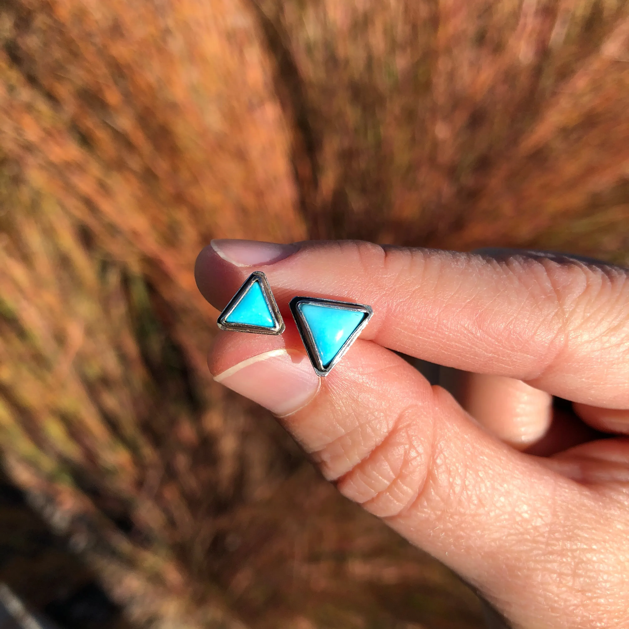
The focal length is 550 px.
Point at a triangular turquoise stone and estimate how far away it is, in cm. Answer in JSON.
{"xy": [330, 328], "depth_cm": 8.1}
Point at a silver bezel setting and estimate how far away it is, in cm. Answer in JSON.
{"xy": [309, 333], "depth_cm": 8.0}
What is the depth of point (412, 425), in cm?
8.8
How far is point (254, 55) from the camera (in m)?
0.11
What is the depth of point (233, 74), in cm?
10.9
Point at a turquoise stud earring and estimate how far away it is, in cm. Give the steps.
Pixel: (328, 328)
Edge pixels: (310, 361), (345, 301)
Size in pixels = sqrt((345 - 310)^2 + (361 - 301)^2) = 69 px
True size ≈ 1.0 cm
Depth = focal length * true size / size in pixels = 550 * 1.0 / 69 = 8.0 cm
